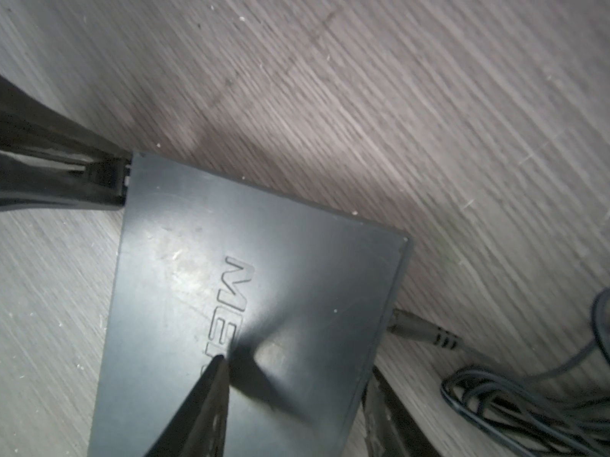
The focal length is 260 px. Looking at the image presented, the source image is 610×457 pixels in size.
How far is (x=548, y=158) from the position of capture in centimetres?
8.9

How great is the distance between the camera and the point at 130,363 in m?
0.104

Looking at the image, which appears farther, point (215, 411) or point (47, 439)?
point (47, 439)

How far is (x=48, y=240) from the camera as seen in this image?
0.140m

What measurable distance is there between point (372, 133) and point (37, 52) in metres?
0.171

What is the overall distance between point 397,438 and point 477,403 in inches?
2.20

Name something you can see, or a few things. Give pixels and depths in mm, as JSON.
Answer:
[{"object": "thin barrel-ended power lead", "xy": [423, 330], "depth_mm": 94}]

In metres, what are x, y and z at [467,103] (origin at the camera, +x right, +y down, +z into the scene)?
(0.058, -0.042, 0.093)

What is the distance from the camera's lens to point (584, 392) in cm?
9.3

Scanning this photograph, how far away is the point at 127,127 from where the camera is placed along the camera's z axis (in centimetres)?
12.2

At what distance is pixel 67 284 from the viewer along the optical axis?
140 millimetres

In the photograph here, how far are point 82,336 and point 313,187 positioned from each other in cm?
15.1

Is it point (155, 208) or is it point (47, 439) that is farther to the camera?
point (47, 439)

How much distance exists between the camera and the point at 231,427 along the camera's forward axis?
9.6cm

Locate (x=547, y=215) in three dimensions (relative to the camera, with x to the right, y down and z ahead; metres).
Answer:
(0.085, -0.004, 0.091)

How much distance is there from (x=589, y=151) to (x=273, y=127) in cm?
11.2

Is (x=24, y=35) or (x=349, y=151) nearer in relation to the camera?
(x=349, y=151)

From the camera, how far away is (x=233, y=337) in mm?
92
